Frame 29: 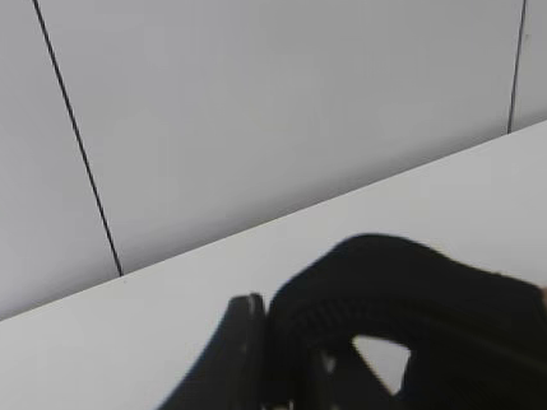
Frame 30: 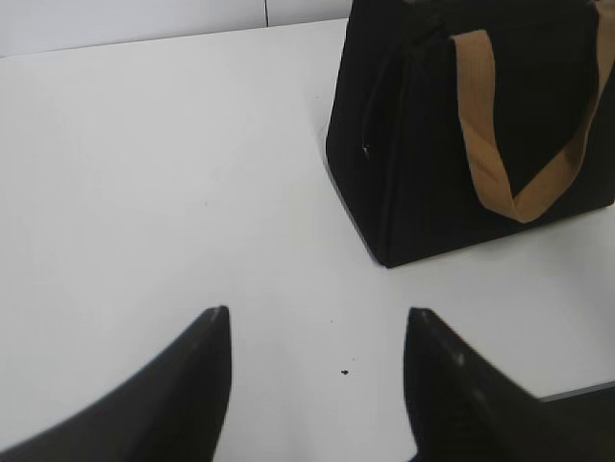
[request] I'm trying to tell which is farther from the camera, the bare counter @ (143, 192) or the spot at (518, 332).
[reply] bare counter @ (143, 192)
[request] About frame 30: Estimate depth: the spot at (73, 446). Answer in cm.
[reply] 6.3
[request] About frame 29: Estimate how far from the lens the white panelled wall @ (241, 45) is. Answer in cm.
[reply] 46.9
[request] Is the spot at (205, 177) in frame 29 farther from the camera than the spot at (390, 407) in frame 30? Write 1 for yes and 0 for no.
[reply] 1
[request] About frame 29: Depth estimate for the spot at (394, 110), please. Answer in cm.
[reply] 56.7
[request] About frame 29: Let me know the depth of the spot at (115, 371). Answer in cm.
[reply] 41.5
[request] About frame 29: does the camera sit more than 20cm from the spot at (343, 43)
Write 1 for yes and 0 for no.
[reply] 1
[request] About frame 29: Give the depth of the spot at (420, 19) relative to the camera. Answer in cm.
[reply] 52.2
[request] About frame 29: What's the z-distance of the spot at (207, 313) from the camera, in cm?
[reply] 45.1
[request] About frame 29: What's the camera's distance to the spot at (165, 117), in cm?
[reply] 47.7
